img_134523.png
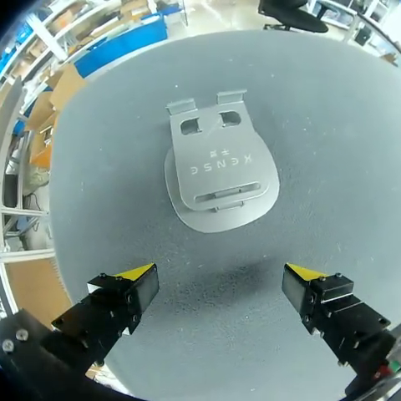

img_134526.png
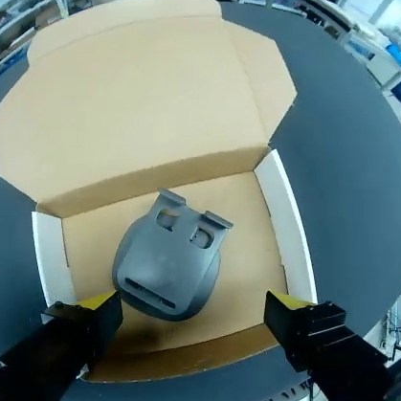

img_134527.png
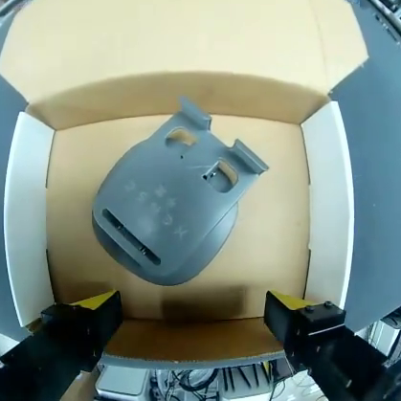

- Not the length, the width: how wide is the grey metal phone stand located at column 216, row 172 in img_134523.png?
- Close to 8.7 cm.
